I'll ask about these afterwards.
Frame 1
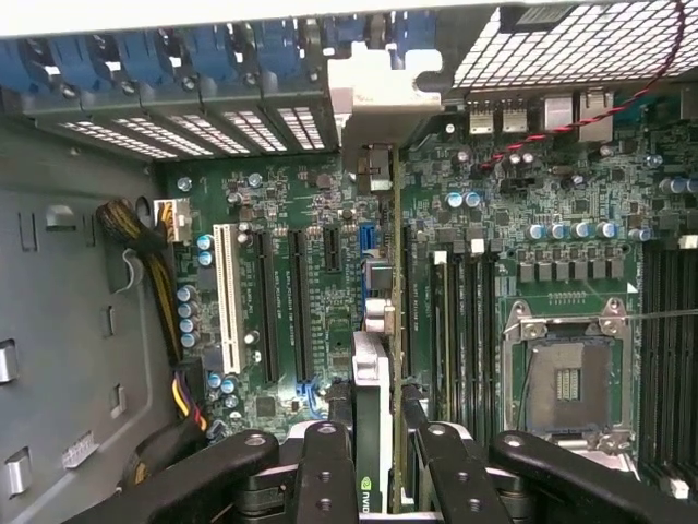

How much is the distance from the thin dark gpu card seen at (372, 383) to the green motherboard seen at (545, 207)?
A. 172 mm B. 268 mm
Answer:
A.
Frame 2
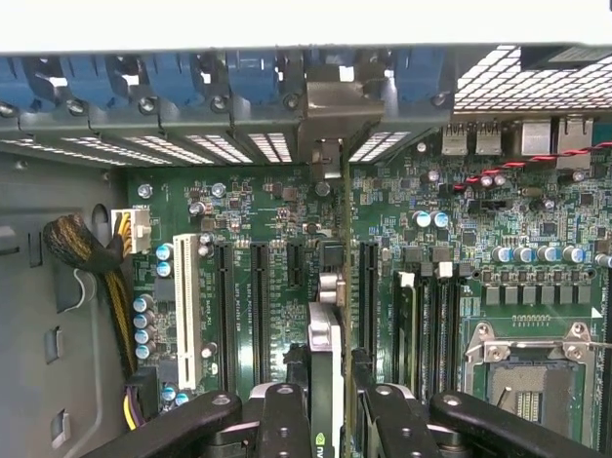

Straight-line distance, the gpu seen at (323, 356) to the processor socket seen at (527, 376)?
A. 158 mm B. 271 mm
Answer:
A.
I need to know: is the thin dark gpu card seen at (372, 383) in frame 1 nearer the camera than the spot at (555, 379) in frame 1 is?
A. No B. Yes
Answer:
B.
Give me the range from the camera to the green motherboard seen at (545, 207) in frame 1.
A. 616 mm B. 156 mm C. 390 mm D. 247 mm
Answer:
D.
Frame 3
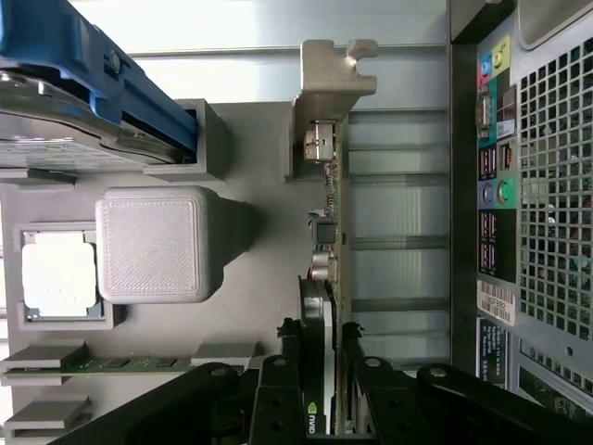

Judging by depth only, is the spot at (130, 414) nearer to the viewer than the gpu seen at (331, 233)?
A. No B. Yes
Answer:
B.
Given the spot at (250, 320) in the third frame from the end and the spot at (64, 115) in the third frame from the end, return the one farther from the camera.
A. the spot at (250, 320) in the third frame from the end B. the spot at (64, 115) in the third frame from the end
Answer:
A.
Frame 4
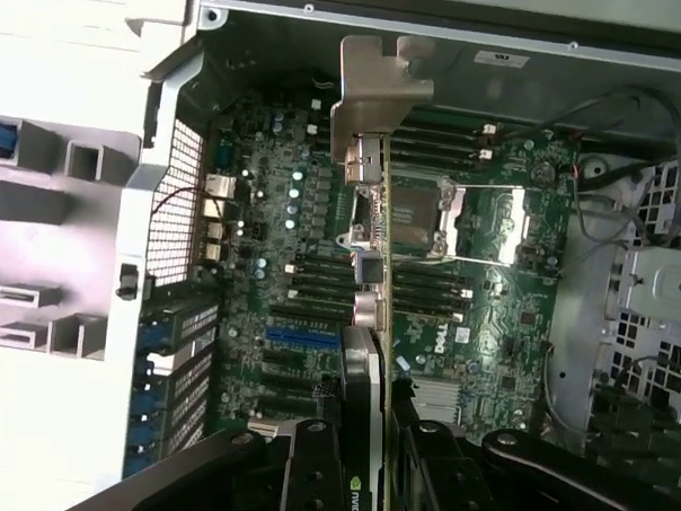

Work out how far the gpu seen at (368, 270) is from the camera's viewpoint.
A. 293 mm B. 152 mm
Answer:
B.
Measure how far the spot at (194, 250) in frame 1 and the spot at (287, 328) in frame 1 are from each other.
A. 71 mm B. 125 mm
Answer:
A.
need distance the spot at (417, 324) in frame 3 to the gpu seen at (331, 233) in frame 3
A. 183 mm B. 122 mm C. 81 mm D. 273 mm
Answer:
B.
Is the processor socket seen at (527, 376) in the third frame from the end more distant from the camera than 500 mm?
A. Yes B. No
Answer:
B.
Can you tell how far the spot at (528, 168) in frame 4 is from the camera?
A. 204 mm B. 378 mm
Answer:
B.
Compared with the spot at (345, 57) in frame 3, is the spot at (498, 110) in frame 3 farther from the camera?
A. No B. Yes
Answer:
B.
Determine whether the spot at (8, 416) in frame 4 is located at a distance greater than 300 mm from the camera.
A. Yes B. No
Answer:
A.
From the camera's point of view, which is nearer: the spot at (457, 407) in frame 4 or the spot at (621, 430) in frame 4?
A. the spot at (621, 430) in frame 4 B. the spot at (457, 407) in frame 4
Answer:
A.
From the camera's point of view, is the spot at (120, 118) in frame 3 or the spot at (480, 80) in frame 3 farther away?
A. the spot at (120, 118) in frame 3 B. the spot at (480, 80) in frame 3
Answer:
B.
